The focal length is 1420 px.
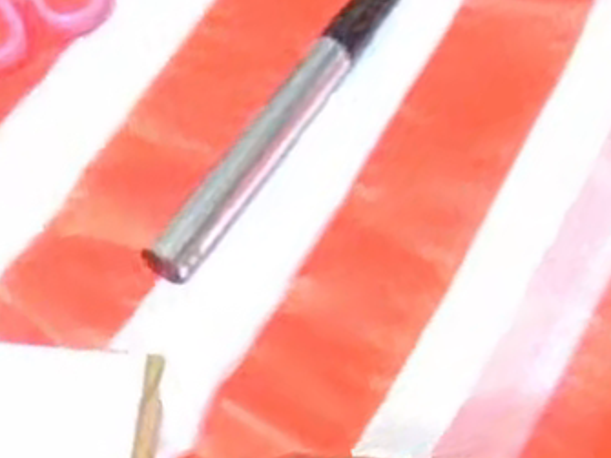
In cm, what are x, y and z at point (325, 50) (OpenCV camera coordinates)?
(0.6, -5.8, 46.8)

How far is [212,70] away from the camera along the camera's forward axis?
0.478 meters

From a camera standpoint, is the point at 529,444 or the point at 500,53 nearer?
the point at 529,444

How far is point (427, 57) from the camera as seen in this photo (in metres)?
0.474

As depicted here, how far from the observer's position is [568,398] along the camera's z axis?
414 millimetres

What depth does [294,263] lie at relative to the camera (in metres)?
0.441

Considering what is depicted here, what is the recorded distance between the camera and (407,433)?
408mm

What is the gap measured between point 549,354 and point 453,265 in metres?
0.041

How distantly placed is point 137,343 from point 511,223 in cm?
12.1

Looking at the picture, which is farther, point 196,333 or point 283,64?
point 283,64

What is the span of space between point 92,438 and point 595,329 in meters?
0.151

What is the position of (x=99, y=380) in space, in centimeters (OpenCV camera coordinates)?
(-6.2, 4.5, 42.2)

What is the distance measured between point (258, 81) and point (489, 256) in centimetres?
9.8

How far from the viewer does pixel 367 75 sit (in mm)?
470

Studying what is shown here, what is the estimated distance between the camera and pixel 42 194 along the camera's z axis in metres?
0.458

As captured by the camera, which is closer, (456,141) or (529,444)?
(529,444)

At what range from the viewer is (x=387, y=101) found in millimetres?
467

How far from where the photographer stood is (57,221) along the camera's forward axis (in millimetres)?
453

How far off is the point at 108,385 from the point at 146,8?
0.141m

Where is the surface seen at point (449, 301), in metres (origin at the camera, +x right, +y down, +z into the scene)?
(0.043, 0.022, 0.434)

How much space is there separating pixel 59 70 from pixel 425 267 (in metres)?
0.142
